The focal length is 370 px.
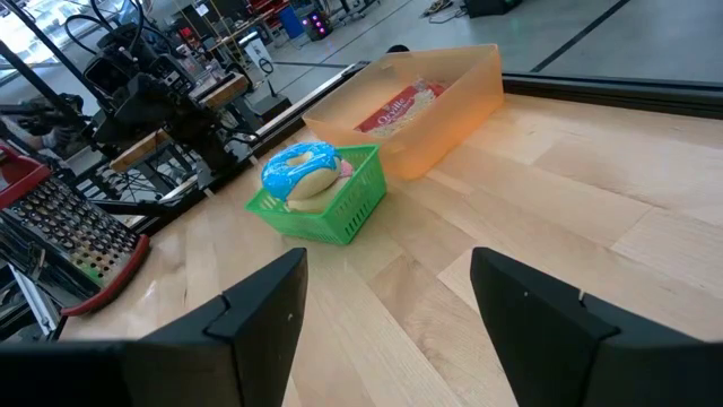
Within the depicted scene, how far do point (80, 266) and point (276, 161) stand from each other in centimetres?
40.6

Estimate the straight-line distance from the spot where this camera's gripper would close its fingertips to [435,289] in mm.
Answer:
189

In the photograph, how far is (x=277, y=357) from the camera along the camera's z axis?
0.08 meters

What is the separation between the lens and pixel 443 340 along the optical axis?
0.25 metres

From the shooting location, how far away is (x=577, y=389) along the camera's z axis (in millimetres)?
63

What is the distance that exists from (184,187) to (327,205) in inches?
21.18

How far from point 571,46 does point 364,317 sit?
7.881 ft

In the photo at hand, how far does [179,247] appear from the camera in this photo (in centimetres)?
58.8

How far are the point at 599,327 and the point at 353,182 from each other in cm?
30.9

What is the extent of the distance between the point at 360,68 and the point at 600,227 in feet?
2.06

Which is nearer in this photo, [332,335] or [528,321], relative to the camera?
[528,321]

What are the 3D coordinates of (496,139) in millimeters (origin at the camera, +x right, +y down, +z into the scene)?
(146, -65, 391)

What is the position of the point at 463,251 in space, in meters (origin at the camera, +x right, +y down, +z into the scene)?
(0.085, 0.042, 0.299)

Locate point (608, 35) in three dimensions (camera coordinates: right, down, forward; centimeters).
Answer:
(138.4, -91.6, 202.0)

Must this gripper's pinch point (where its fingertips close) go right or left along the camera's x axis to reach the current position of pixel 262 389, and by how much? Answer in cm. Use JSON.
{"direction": "left", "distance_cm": 3.0}

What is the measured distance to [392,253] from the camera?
338 mm

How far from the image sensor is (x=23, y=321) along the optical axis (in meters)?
0.65

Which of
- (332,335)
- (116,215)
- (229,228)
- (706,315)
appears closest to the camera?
(706,315)

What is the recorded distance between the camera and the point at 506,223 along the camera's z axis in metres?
0.30

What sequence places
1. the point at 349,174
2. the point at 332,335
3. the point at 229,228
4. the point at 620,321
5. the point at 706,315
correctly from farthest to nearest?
the point at 229,228 → the point at 349,174 → the point at 332,335 → the point at 706,315 → the point at 620,321

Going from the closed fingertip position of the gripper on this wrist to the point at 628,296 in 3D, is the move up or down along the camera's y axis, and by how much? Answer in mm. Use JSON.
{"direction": "down", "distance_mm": 38}

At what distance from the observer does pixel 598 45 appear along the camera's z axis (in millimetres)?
1992

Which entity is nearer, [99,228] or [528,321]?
[528,321]

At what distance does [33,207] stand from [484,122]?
62.9cm

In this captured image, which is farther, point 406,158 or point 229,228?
point 229,228

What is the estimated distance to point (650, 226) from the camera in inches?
9.37

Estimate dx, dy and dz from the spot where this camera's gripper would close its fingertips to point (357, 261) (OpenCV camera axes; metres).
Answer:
(-0.013, 0.040, 0.245)
